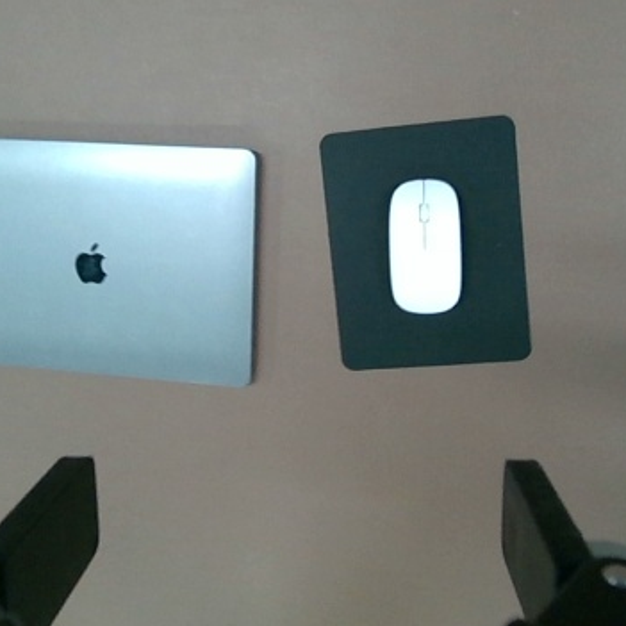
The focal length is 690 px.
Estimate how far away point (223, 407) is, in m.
0.63
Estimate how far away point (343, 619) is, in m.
0.64
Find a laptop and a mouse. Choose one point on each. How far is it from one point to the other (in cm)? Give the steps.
Laptop: pixel (93, 257), depth ≈ 62.4 cm
Mouse: pixel (427, 261), depth ≈ 57.0 cm
Offset across the image ≈ 29.5 cm
Depth offset = 62.4 - 57.0 = 5.4 cm
Straight-line distance = √(offset across the image² + depth offset²) = √(29.5² + 5.4²) = 30.0 cm
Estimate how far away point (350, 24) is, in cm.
58.1
